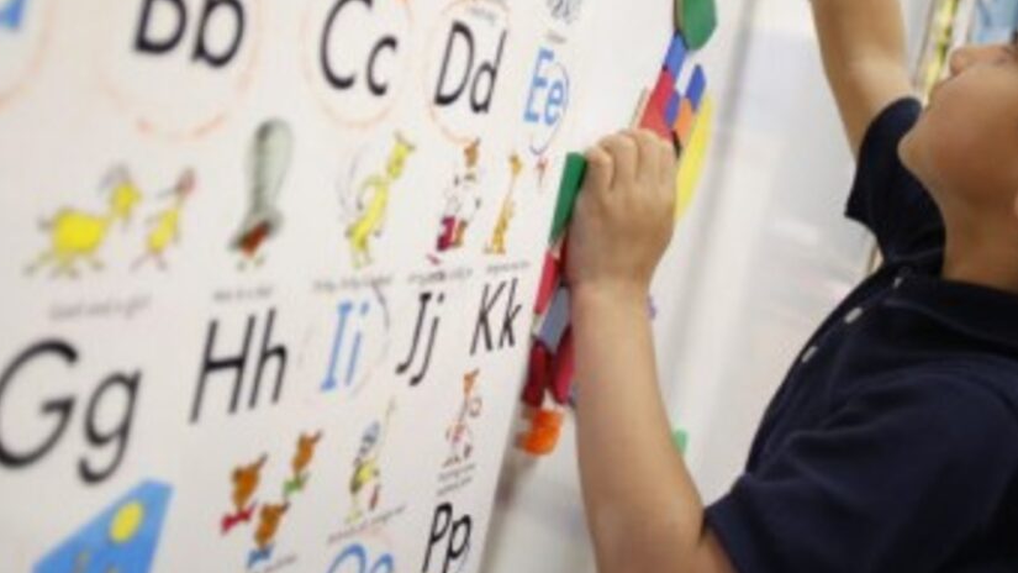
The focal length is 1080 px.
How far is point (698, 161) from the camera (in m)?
0.75
